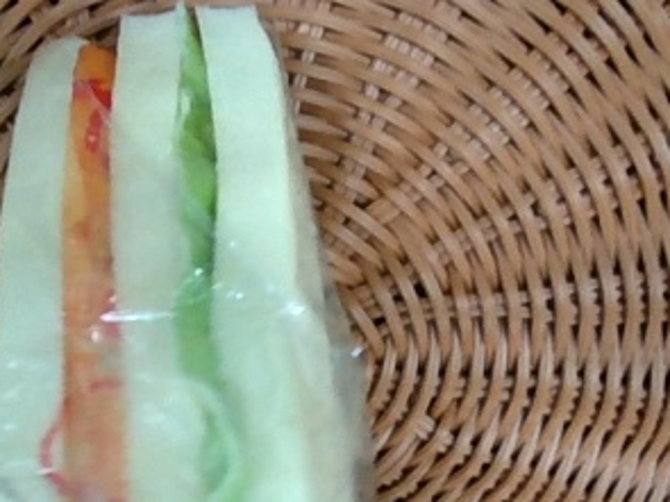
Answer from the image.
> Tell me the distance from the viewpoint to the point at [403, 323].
About 19.3 centimetres from the camera.
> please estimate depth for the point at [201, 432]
Around 12.6 centimetres.
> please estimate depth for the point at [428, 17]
Depth: 18.0 centimetres.
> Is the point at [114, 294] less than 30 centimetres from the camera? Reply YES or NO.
YES
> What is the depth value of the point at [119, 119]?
Around 14.8 centimetres.
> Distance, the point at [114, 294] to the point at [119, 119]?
I'd say 3.2 centimetres.
